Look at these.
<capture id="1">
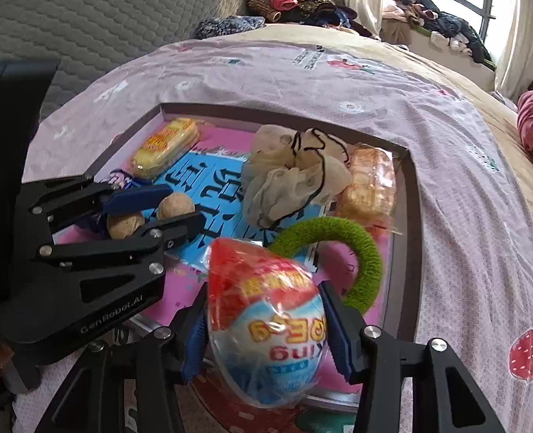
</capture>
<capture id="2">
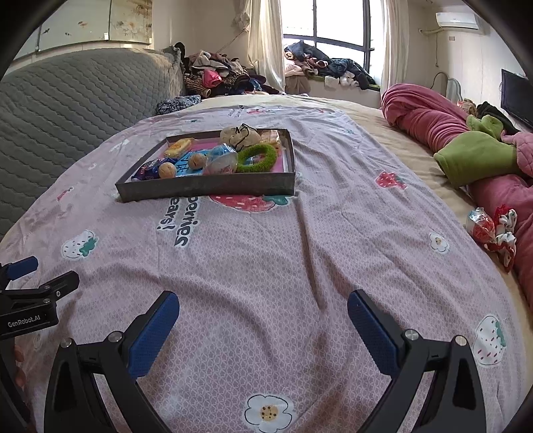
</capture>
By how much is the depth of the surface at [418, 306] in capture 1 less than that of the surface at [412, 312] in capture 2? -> 0.024 metres
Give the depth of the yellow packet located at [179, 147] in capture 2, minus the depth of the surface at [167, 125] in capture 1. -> 0.153 metres
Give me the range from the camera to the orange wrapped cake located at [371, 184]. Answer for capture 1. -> ~0.164 metres
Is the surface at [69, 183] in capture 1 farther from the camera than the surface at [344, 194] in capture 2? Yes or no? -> No
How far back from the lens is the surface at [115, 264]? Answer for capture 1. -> ~0.095 metres
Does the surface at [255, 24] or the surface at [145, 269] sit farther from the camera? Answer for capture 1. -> The surface at [255, 24]
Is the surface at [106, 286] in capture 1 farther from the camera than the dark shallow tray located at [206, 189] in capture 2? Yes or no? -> No
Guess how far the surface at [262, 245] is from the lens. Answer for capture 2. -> ~0.197 metres
